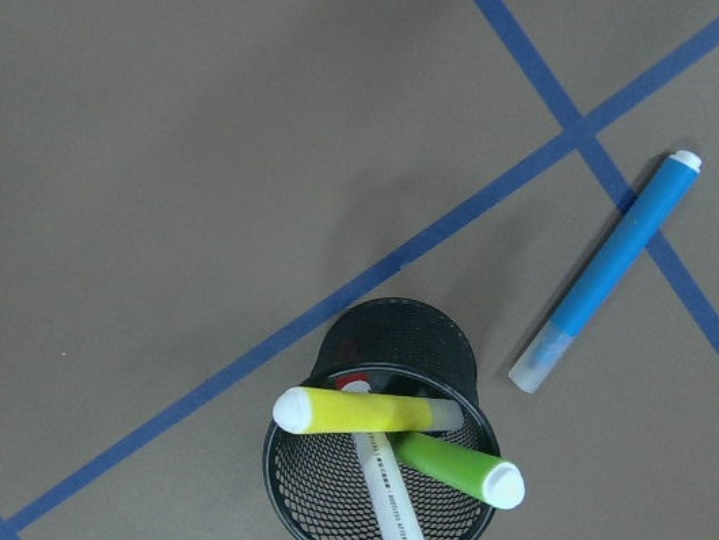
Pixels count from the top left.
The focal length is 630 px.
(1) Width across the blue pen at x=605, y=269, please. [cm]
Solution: 1.5 centimetres
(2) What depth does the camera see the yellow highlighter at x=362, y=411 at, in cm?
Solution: 24.0 centimetres
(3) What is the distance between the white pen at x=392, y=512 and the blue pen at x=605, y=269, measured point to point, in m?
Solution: 0.150 metres
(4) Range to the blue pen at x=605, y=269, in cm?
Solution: 29.4 centimetres
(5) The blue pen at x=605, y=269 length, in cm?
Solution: 13.3 centimetres
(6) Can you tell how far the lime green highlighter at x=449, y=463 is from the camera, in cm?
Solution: 23.0 centimetres
